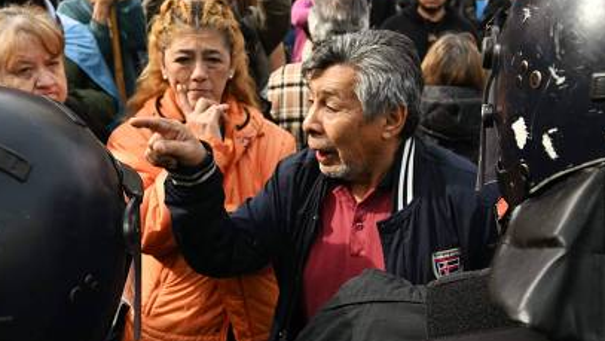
Would a 0.95 meters slot accommodate the gray-haired man at (333, 188) widthwise? Reply YES or NO. -> YES
What's the camera's distance to the gray-haired man at (333, 188)? -> The camera sees the gray-haired man at (333, 188) at a depth of 1.83 meters.
